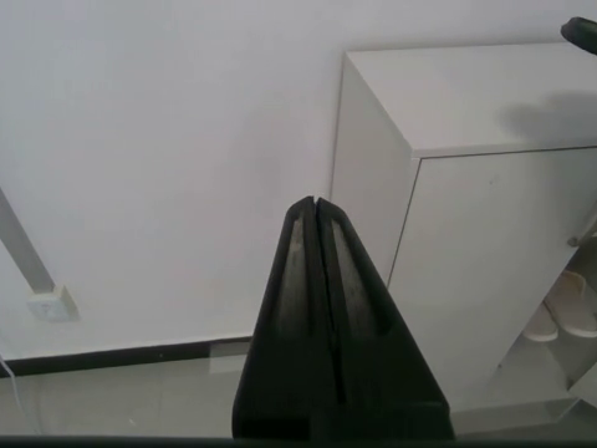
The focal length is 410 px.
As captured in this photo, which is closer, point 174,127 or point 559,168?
point 559,168

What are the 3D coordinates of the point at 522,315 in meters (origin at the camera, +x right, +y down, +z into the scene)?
(0.320, 0.130, 0.590)

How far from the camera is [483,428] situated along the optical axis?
2.997 feet

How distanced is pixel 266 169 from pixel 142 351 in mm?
584

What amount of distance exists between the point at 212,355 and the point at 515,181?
834 millimetres

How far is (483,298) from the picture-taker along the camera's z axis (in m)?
0.529

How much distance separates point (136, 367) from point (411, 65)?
907 millimetres

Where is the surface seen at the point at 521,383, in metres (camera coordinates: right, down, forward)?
(0.472, 0.338, 0.874)

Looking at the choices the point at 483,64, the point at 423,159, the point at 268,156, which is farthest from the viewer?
the point at 268,156

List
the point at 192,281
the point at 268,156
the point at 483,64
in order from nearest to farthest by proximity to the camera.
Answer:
the point at 483,64
the point at 268,156
the point at 192,281

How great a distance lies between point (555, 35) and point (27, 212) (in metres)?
0.871

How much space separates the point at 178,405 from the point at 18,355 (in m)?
0.393

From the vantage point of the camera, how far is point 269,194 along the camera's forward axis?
72.0 cm

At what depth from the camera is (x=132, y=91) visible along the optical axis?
56.5cm

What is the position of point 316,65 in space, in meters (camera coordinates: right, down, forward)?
(0.025, -0.225, 0.582)

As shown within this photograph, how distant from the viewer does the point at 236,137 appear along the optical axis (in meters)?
0.637

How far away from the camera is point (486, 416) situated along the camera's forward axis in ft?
3.063

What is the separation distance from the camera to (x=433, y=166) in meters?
0.367

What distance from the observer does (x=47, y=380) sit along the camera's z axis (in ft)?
3.148

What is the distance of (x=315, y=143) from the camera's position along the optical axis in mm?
664

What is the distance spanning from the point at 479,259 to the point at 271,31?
38.9 centimetres
